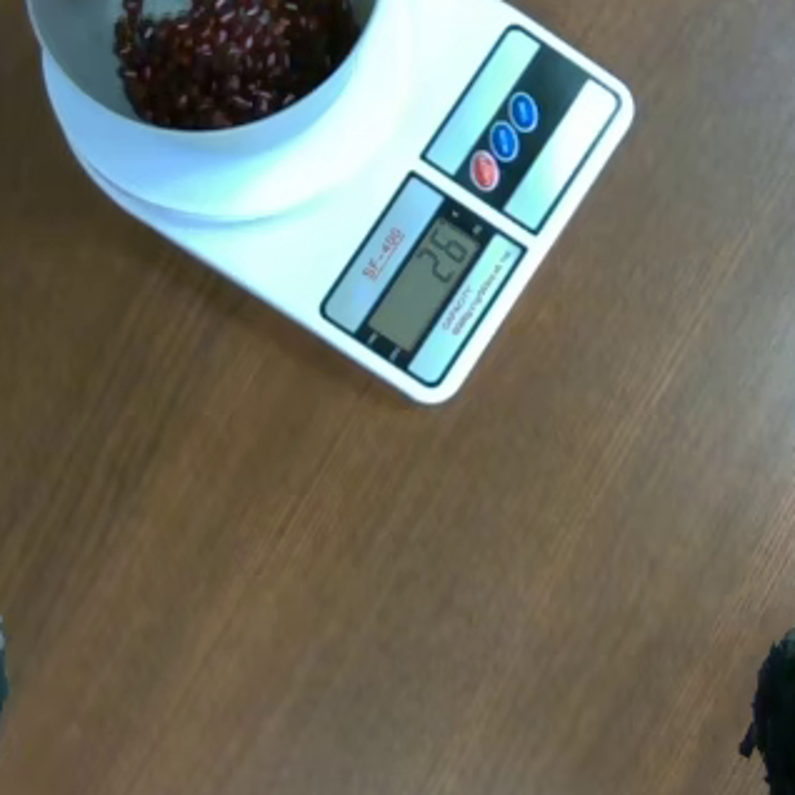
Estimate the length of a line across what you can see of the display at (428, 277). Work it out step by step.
Real span: about 5.1 cm
Endpoints: (387, 339), (459, 231)
Span in pixels = sqrt((459 - 387)^2 + (339 - 231)^2) = 130 px
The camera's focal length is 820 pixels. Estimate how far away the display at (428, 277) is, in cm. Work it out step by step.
Depth = focal length * real span / span in pixels = 820 * 5.1 / 130 = 32.2 cm
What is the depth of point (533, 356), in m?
0.33
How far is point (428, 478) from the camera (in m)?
0.33
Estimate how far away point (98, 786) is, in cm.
32.0
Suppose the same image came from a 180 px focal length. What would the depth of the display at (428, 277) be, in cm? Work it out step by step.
Depth = focal length * real span / span in pixels = 180 * 5.1 / 130 = 7.1 cm
